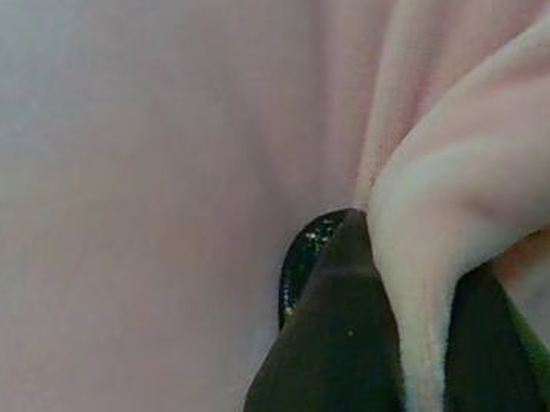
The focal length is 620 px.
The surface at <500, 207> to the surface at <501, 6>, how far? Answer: 2.9 cm
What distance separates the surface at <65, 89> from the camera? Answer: 8.9 cm
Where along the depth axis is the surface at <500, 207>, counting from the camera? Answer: 7.2 cm
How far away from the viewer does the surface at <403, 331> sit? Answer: 6.5 cm
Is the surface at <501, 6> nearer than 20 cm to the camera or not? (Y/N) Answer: Y
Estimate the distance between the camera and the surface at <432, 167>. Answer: 7.6 cm
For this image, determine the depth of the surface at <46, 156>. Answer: 8.8 cm
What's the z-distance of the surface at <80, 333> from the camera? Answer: 8.4 cm
